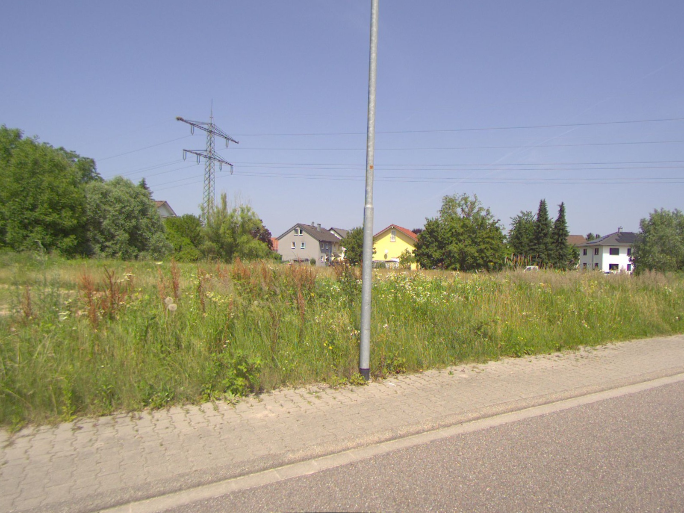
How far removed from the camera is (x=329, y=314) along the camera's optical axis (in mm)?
5676

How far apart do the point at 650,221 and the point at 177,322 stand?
58.8 m

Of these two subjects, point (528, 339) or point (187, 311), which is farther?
point (528, 339)

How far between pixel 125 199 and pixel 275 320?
39.7m

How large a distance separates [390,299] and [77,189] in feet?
121

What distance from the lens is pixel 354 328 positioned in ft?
19.5

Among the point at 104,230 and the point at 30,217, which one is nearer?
the point at 30,217

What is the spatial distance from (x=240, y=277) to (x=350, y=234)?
66.0 meters

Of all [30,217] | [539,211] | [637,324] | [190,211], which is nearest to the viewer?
[637,324]

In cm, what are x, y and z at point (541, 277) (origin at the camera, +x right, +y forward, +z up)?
(442, 941, -45)

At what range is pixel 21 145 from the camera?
113 ft

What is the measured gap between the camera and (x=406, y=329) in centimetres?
639

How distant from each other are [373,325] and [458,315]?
147 centimetres

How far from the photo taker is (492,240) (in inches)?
2449

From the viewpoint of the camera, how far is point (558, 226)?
75.3 meters

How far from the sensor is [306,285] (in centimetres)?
713

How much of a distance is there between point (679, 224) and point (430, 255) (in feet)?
98.4

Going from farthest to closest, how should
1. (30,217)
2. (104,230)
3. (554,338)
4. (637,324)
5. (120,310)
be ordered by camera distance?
(104,230) → (30,217) → (637,324) → (554,338) → (120,310)

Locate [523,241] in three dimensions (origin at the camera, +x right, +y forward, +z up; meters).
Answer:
(32.39, 75.96, 2.64)

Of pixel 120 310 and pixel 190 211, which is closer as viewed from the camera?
pixel 120 310

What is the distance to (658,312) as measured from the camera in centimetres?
920

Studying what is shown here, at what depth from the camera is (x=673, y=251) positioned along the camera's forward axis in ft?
158

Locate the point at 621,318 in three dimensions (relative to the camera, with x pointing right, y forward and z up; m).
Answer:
(5.57, 8.47, -1.18)
